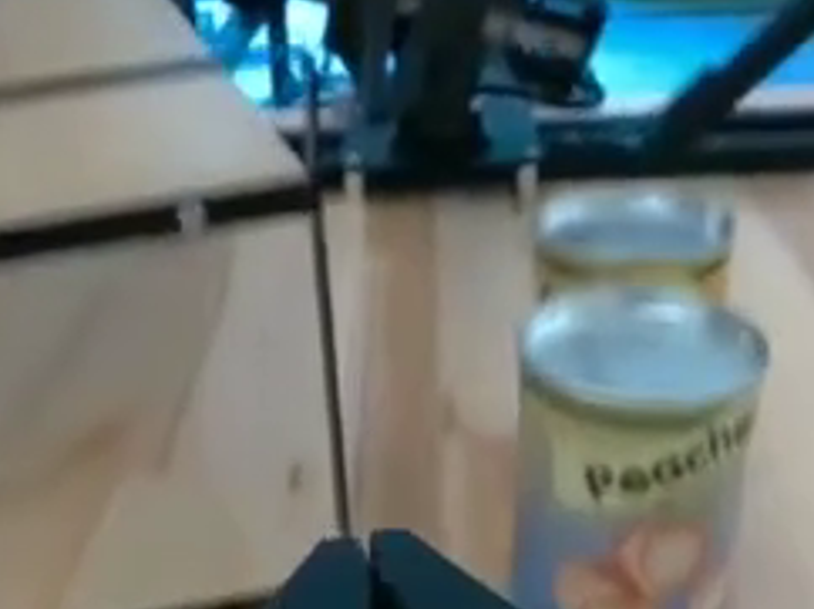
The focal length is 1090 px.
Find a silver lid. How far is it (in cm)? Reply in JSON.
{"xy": [634, 348], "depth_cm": 30.8}
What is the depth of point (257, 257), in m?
0.622
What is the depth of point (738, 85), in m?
0.648
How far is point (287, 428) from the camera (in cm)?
46.2
